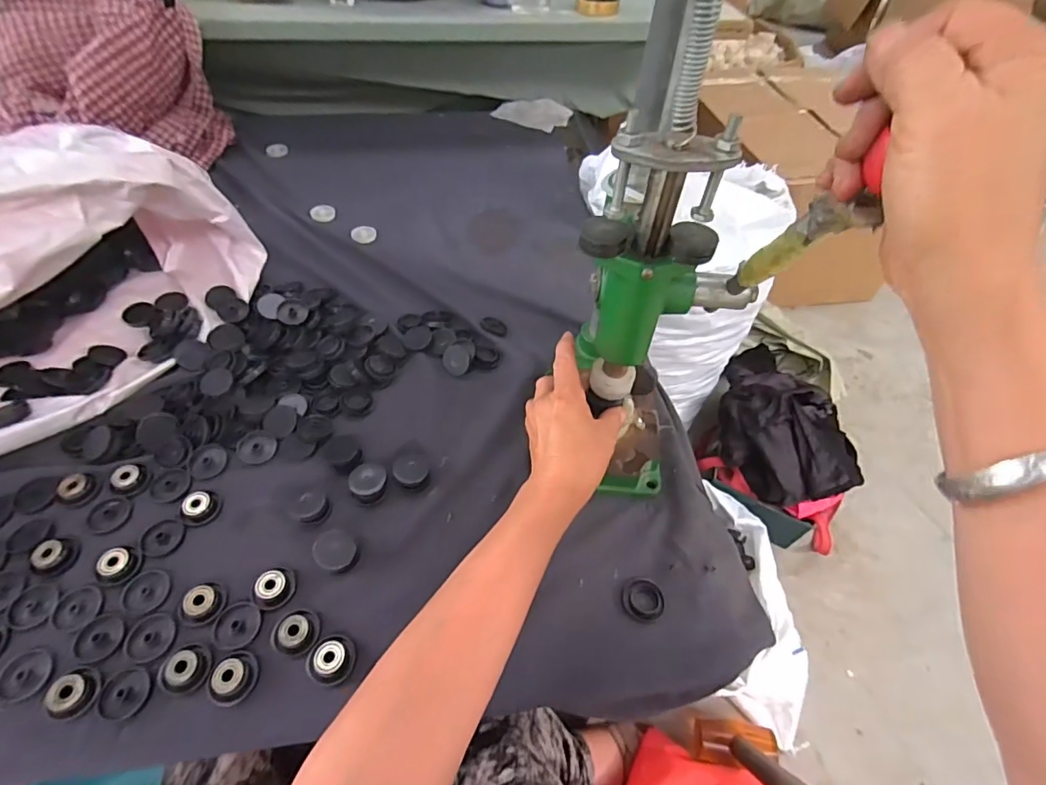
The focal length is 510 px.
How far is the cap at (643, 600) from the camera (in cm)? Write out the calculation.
Opposite edges: (621, 600), (664, 600)
Physical span ≈ 3.5 cm
Span in pixels = 664 - 621 = 43 px
Distance = focal length * physical span / span in pixels = 510 * 3.5 / 43 = 41.5 cm
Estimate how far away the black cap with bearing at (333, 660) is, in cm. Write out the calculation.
Opposite edges: (330, 636), (330, 685)
Physical span ≈ 3.6 cm
Span in pixels = 685 - 636 = 49 px
Distance = focal length * physical span / span in pixels = 510 * 3.6 / 49 = 37.5 cm
